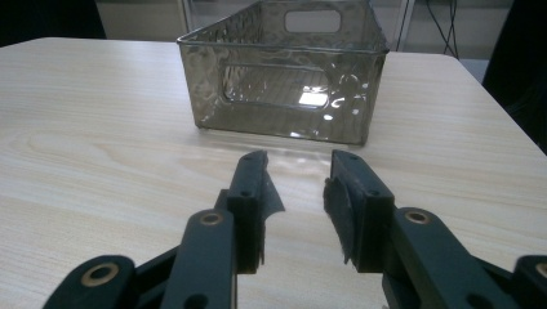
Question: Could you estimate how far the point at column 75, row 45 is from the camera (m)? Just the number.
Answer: 0.454

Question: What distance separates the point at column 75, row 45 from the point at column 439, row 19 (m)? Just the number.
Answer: 1.503

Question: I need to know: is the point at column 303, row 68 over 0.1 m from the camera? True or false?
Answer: true

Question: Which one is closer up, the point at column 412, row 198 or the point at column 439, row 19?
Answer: point at column 412, row 198

